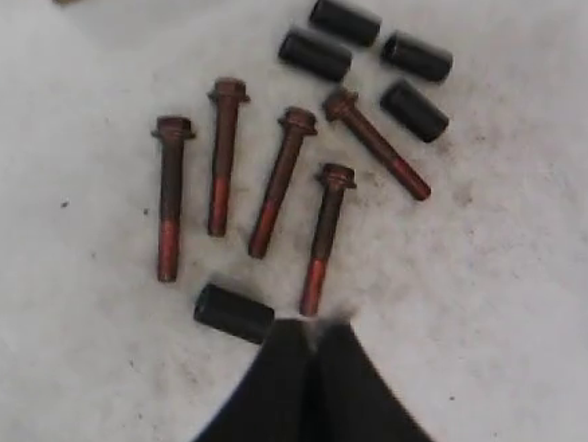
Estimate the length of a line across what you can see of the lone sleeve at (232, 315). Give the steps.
Real size ≈ 1.8 cm
Opposite edges: (226, 332), (240, 294)
Size in pixels = sqrt((240 - 226)^2 + (332 - 294)^2) = 40 px
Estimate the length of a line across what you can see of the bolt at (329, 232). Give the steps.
Real size ≈ 7.3 cm
Opposite edges: (316, 313), (340, 166)
Size in pixels = sqrt((340 - 316)^2 + (313 - 166)^2) = 149 px
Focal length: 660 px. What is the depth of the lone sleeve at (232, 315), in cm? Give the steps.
Depth = focal length * real size / size in pixels = 660 * 1.8 / 40 = 29.7 cm
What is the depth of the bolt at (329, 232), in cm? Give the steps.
Depth = focal length * real size / size in pixels = 660 * 7.3 / 149 = 32.3 cm
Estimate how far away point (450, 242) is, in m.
0.35
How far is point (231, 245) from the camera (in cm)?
31.7
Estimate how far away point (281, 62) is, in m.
0.33
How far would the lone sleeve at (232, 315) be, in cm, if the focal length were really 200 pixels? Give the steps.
Depth = focal length * real size / size in pixels = 200 * 1.8 / 40 = 9.0 cm
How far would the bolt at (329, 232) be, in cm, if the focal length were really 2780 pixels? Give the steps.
Depth = focal length * real size / size in pixels = 2780 * 7.3 / 149 = 136.2 cm
